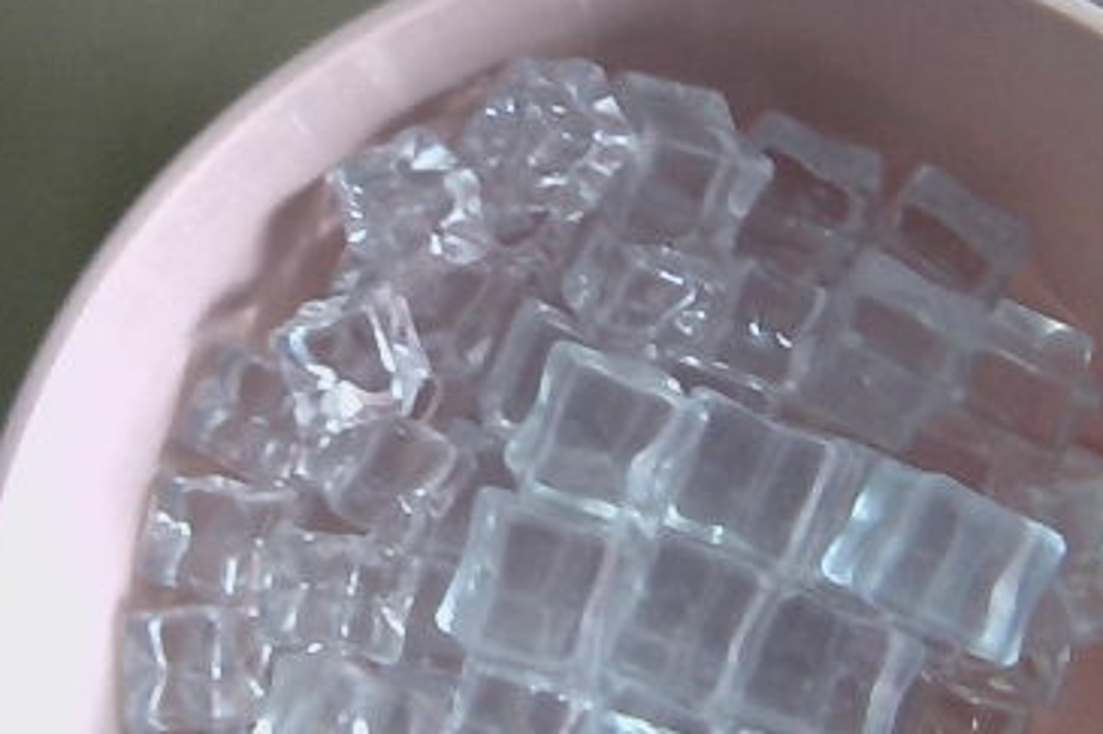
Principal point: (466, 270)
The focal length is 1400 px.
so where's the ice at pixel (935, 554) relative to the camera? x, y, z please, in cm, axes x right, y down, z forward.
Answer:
(6.7, 4.1, 20.0)
